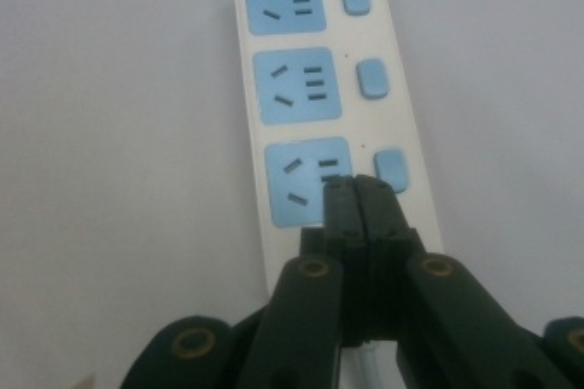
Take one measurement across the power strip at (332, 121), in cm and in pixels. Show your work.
Real span ≈ 7.0 cm
Edge pixels: (251, 132), (412, 111)
Span in the image = √((412 - 251)² + (132 - 111)²) = 162 px
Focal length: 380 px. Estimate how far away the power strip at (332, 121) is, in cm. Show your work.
Distance = focal length × real span / span in the image = 380 × 7.0 / 162 = 16.4 cm
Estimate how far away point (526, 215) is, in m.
0.190
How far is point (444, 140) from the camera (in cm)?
19.5
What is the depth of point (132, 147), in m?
0.176
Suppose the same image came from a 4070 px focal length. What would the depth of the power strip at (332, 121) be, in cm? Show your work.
Distance = focal length × real span / span in the image = 4070 × 7.0 / 162 = 175.9 cm
